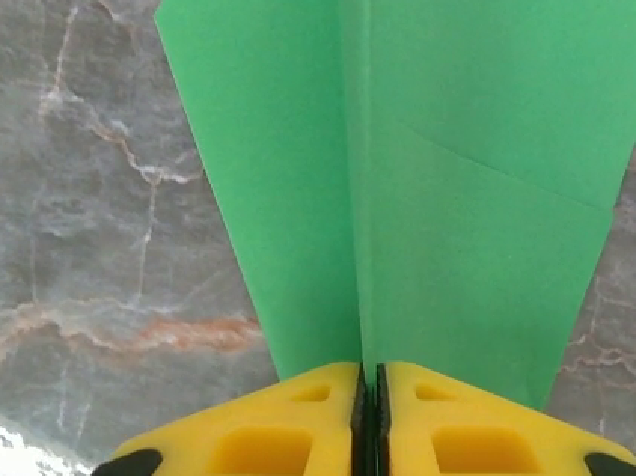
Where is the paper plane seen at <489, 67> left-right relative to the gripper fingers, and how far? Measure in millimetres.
right 21 millimetres

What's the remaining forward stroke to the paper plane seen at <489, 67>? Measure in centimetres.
3.8 centimetres

